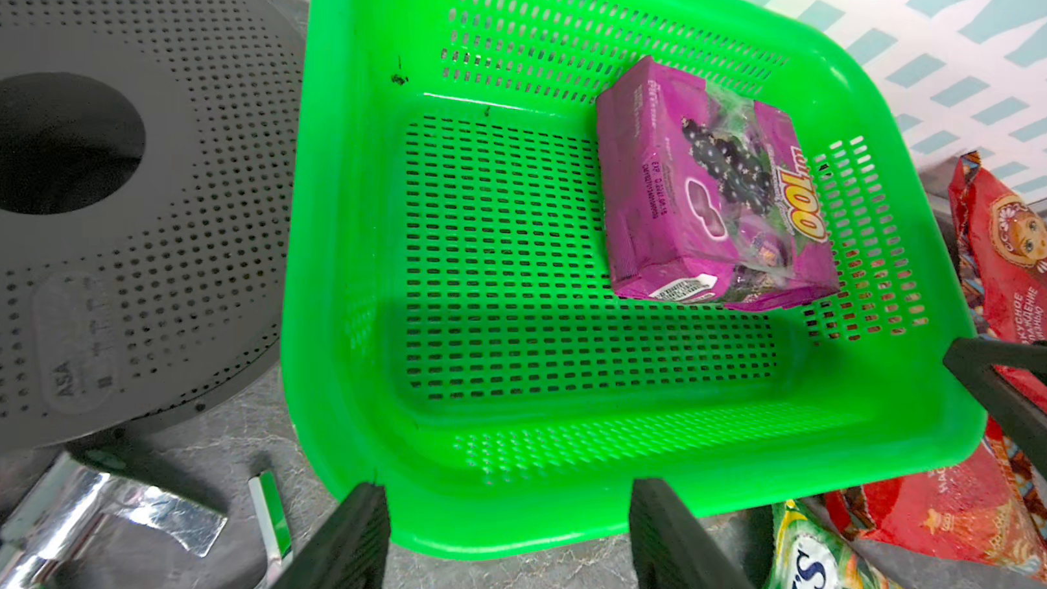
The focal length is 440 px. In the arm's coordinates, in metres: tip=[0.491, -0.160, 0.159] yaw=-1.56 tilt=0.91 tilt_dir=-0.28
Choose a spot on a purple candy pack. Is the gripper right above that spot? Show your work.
Purple candy pack: at (714, 226)
Where the gripper would land: (441, 489)
Error right in the picture ≈ 0.164 m
Error up in the picture ≈ 0.128 m
Picture right, in the arm's axes = (cos(yaw), sin(yaw)) = (cos(-1.56), sin(-1.56)) = (0.011, -1.000)
Picture up, in the arm's axes = (-sin(yaw), cos(yaw)) = (1.000, 0.011)
Move = error right × picture right + error up × picture up = 0.164 × (0.011, -1.000) + 0.128 × (1.000, 0.011) = (0.130, -0.163) m
Goal = tip + move = (0.491, -0.160) + (0.130, -0.163) = (0.621, -0.323) m
Distance to move = √(0.130² + (-0.163)²) = 0.208 m
Lined up (within 0.02 m)? 0.208 ≥ 0.02, so no
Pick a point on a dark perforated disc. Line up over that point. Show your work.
Dark perforated disc: at (88, 74)
Where the gripper would land: (441, 489)
Error right in the picture ≈ -0.144 m
Error up in the picture ≈ 0.141 m
Picture right, in the arm's axes = (cos(yaw), sin(yaw)) = (cos(-1.56), sin(-1.56)) = (0.011, -1.000)
Picture up, in the arm's axes = (-sin(yaw), cos(yaw)) = (1.000, 0.011)
Move = error right × picture right + error up × picture up = -0.144 × (0.011, -1.000) + 0.141 × (1.000, 0.011) = (0.139, 0.146) m
Goal = tip + move = (0.491, -0.160) + (0.139, 0.146) = (0.630, -0.014) m
Distance to move = √(0.139² + 0.146²) = 0.202 m
Lined up already (within 0.02 m)? 0.202 ≥ 0.02, so no
